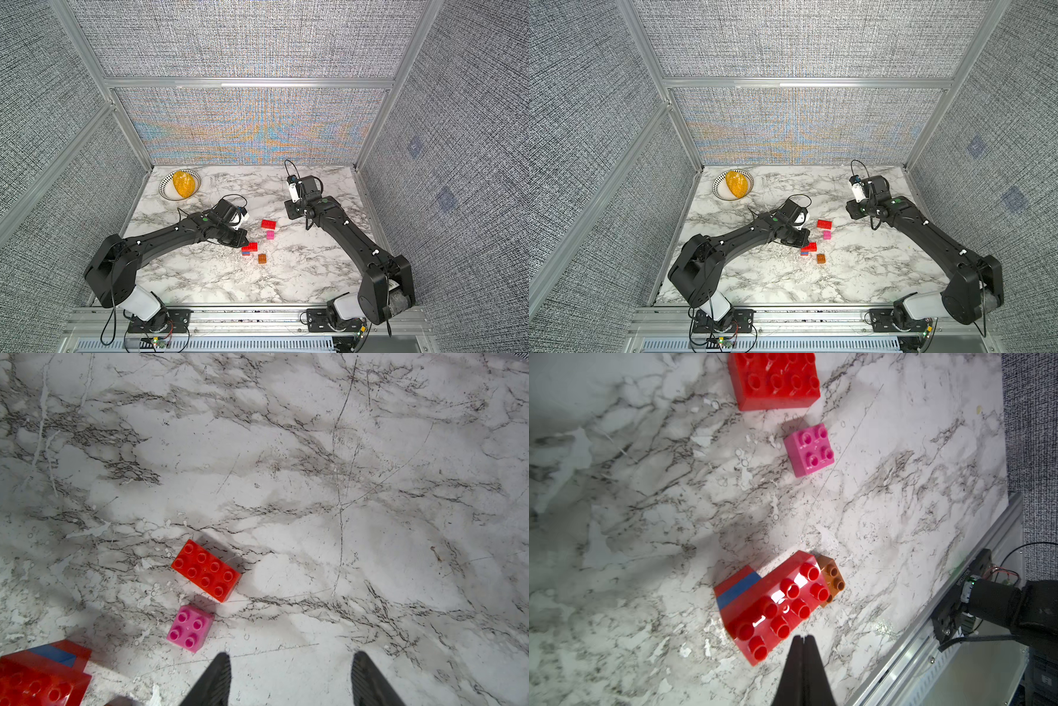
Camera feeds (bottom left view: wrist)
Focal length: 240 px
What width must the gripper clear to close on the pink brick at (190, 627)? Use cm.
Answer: About 4 cm
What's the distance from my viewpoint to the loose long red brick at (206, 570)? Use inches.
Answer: About 10 in
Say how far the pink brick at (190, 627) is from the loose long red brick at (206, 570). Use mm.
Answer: About 53 mm
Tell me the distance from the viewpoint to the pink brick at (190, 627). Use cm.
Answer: About 24 cm
